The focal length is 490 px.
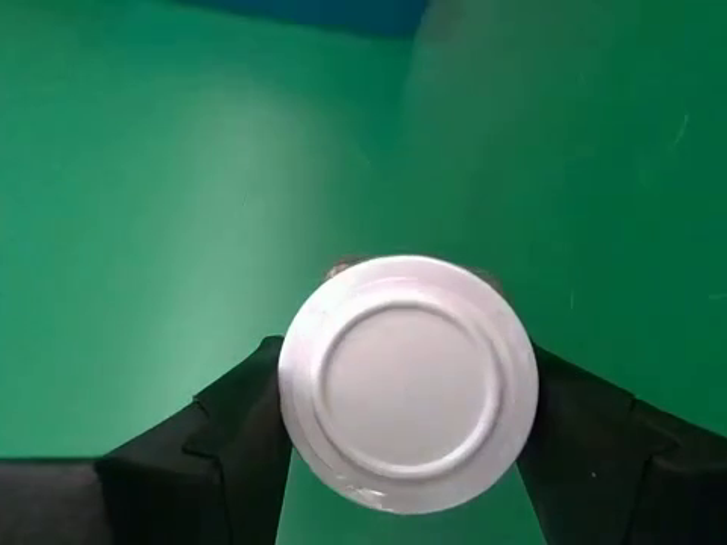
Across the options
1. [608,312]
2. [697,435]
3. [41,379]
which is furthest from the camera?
[608,312]

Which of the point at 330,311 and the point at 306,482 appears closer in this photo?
the point at 330,311

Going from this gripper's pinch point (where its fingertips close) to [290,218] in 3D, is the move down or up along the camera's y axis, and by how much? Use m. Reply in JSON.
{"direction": "up", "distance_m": 0.046}

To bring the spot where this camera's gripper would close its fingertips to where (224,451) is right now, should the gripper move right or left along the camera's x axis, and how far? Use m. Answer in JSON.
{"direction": "left", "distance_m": 0.024}

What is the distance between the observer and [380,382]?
0.079 metres

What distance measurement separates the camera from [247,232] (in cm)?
23.1

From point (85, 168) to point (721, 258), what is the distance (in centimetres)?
32.2

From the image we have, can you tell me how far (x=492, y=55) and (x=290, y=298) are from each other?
17.9 centimetres

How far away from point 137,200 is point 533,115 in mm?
209

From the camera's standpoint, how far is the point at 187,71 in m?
0.250

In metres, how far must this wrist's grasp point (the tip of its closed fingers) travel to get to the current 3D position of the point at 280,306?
0.121

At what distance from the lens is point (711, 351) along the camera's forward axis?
9.51 inches

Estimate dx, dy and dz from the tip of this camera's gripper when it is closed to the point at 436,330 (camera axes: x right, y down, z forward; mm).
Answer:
(5, -11, -31)

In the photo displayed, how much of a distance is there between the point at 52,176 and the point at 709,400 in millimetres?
327

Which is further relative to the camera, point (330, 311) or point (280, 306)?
point (280, 306)

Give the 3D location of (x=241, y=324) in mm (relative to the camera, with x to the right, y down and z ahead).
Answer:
(-55, 23, 217)

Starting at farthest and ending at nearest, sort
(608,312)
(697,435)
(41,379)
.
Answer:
(608,312)
(41,379)
(697,435)

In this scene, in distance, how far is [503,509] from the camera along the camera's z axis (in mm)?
207

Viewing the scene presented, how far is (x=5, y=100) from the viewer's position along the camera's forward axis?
0.760 feet

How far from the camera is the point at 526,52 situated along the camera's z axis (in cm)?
28.0

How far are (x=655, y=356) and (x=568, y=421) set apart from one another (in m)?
0.196

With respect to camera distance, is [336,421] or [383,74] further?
[383,74]

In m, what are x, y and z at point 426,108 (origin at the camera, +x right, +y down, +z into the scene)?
(0.033, -0.087, 0.262)

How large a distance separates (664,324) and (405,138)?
158 millimetres

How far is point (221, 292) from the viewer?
0.220m

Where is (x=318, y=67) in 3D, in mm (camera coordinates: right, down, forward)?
(-24, -109, 260)

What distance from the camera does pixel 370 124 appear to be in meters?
0.254
